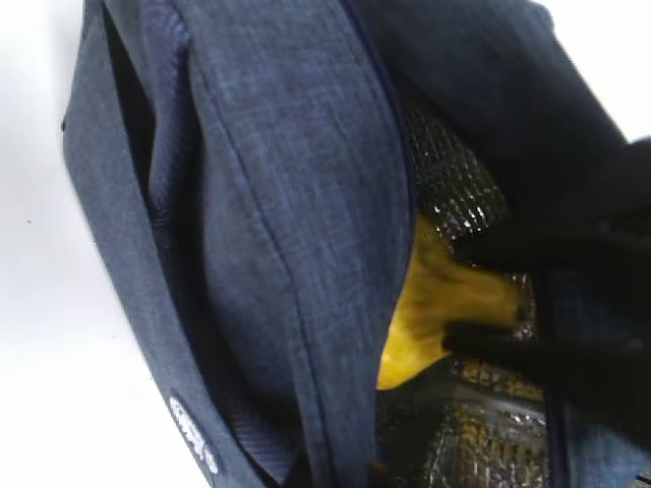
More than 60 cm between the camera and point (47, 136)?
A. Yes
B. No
B

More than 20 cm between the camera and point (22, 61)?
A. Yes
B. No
A

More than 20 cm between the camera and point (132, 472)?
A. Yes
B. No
A

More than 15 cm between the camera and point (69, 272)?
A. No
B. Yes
B

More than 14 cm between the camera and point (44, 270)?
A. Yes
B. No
A

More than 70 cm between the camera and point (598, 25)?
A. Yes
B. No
B

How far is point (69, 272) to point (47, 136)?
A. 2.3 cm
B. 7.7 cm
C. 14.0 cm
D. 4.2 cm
B

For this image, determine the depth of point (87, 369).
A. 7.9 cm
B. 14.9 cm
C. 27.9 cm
C

